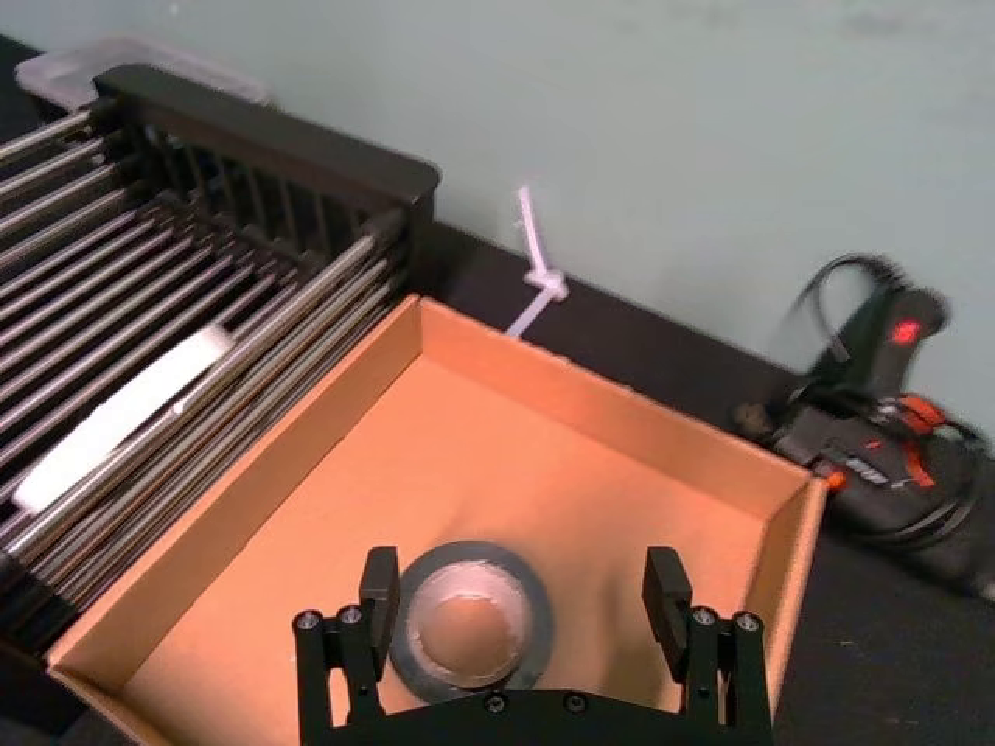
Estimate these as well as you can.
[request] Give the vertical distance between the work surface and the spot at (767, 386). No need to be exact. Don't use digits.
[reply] zero inches
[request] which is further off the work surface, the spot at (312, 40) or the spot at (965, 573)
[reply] the spot at (312, 40)
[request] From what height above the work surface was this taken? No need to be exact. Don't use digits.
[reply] ten inches
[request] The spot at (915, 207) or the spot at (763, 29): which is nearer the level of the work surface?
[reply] the spot at (915, 207)
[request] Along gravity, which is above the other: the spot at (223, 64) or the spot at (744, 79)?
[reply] the spot at (744, 79)
